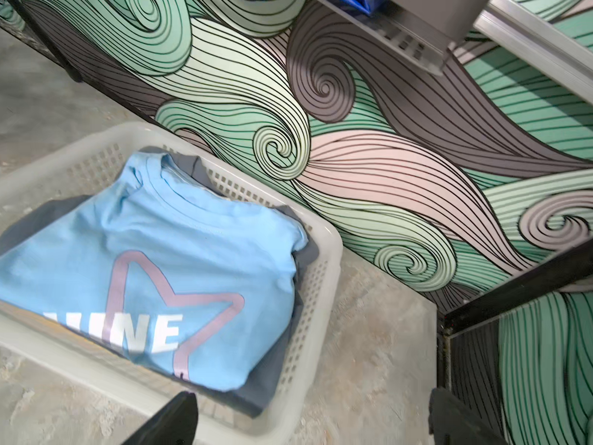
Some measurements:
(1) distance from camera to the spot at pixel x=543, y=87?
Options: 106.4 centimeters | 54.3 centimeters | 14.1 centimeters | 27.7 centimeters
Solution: 27.7 centimeters
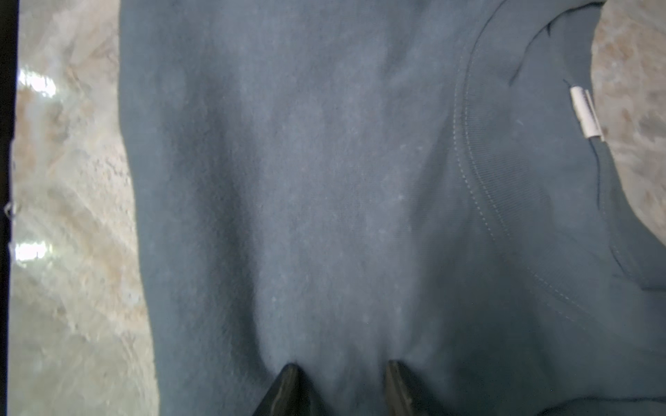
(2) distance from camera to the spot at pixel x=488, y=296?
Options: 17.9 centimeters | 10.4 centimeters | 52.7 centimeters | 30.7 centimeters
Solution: 10.4 centimeters
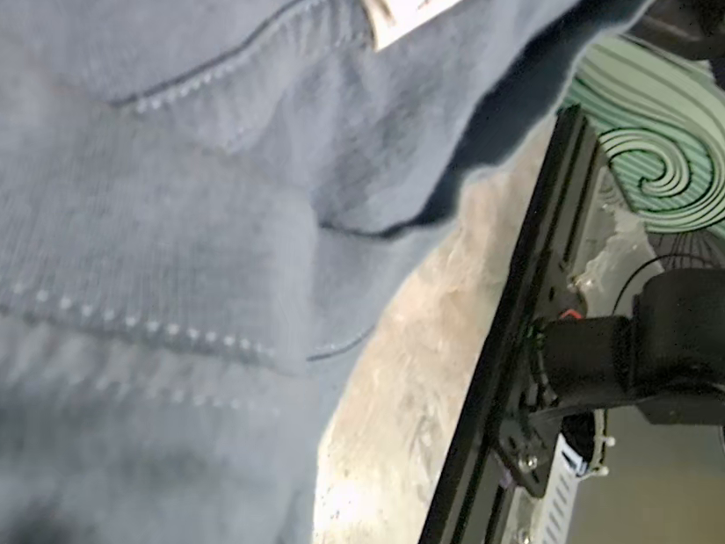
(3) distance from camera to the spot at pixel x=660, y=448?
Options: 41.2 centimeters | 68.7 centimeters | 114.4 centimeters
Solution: 68.7 centimeters
